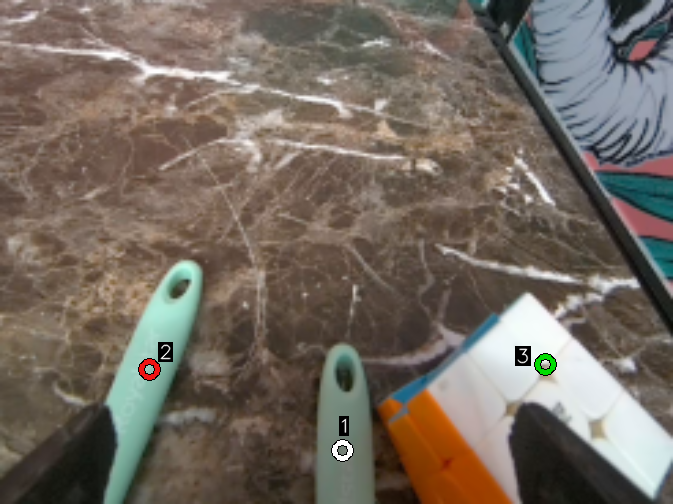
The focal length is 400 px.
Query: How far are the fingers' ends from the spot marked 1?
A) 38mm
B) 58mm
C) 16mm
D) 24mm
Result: B)
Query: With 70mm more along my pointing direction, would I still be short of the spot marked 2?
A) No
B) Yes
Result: A)
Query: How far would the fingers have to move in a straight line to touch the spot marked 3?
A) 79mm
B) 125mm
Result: A)
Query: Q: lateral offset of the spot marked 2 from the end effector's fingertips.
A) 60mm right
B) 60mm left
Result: B)
